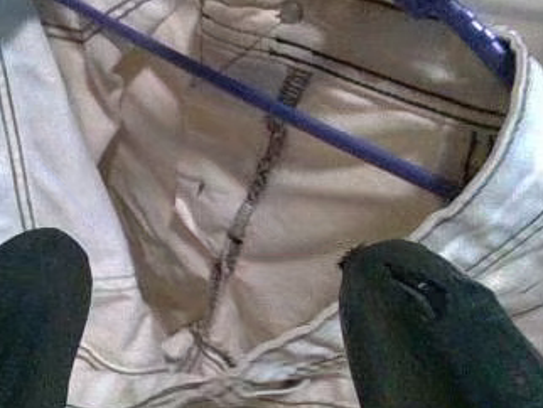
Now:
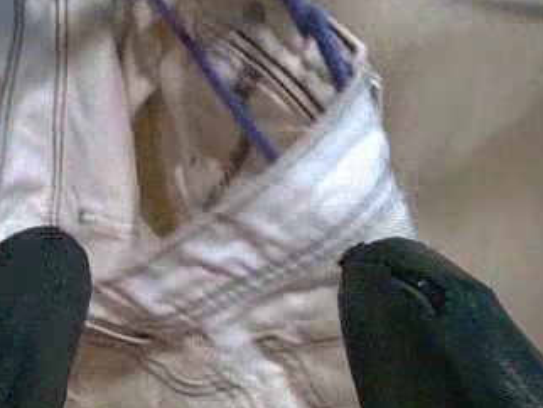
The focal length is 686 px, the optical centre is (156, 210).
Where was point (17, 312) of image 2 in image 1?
on the gripper
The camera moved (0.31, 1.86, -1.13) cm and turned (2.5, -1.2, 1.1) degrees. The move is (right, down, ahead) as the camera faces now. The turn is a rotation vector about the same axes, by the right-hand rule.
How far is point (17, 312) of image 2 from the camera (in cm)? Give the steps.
Same point in image 1: it moves with the camera, so can't triangulate
Depth by eye ≈ 7.5 cm
